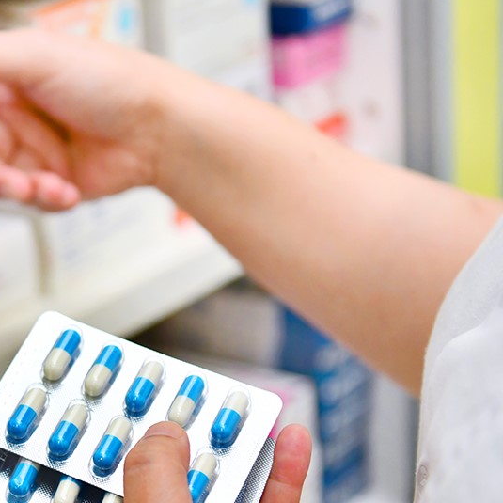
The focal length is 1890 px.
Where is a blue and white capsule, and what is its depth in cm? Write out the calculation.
Position in the image: (229, 420)
Opposite edges: (216, 447), (243, 391)
Size in the image = sqrt((243 - 216)**2 + (447 - 391)**2) = 62 px
True size ~ 2.2 cm
Depth = focal length * true size / size in the image = 1890 * 2.2 / 62 = 67.1 cm
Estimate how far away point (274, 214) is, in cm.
84.8
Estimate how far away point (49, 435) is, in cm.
66.2
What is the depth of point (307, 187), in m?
0.84
